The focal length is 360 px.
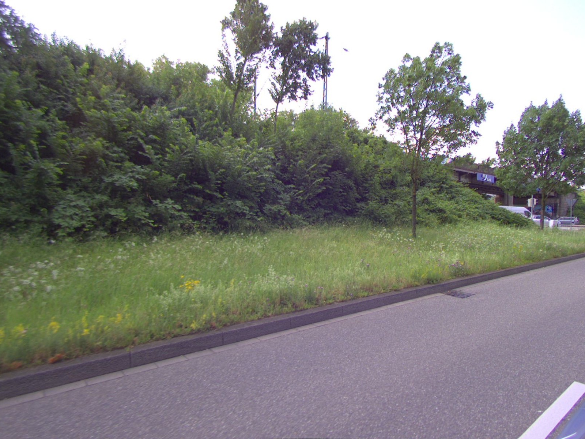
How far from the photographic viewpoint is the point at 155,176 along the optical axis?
10762 mm

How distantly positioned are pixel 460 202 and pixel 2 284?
937 inches

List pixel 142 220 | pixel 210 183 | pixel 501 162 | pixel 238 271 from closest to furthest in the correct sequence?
pixel 238 271 → pixel 142 220 → pixel 210 183 → pixel 501 162

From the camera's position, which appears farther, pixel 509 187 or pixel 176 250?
pixel 509 187

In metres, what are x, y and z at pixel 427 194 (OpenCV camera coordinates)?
(8.98, -1.57, 23.74)

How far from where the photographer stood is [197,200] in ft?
37.6

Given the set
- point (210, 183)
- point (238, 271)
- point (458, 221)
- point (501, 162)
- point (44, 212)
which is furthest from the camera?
point (501, 162)

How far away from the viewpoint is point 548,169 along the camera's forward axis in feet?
75.3

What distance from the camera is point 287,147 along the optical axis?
14.7 metres

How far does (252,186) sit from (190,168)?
197 centimetres

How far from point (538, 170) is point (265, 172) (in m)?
22.5

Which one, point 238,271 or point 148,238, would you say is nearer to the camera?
point 238,271

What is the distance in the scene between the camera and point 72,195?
8.80 m

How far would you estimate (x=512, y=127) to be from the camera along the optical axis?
2431 centimetres

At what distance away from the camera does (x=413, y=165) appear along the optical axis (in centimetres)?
1277

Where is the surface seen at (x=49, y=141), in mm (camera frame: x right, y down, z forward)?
(-6145, -1918, 9492)

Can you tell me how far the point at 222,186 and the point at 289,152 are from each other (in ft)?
14.0

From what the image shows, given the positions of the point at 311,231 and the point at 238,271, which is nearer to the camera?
the point at 238,271

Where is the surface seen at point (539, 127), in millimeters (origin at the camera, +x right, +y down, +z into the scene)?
(15683, -5616, 22213)

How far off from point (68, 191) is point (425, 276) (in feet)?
28.2

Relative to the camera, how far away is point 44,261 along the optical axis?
6523 mm

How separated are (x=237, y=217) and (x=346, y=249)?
10.4ft

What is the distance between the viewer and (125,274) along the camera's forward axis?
17.0 feet
